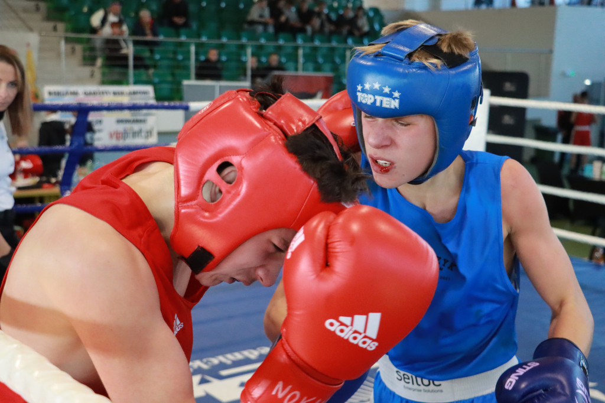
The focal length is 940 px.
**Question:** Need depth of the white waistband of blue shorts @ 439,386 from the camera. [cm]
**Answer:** 176.3 cm

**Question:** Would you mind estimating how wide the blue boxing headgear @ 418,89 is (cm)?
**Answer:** 23.6 cm

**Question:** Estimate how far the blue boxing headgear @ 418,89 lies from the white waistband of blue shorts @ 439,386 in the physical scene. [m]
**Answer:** 0.566 m

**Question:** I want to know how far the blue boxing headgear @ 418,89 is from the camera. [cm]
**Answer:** 160.1 cm

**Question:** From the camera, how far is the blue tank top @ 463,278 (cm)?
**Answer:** 173.1 cm

